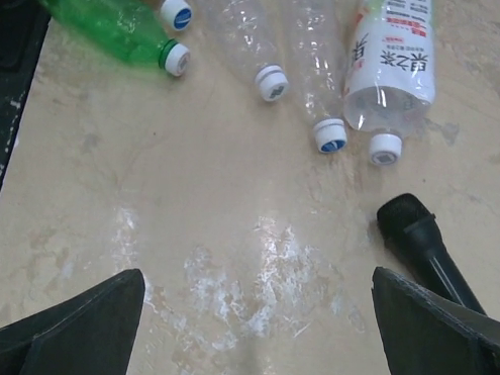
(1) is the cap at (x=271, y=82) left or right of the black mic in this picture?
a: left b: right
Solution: a
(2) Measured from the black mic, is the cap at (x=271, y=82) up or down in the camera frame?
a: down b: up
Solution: b
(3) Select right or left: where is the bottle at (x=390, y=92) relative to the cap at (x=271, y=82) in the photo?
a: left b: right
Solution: b
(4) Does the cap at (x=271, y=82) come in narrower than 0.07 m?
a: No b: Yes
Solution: b
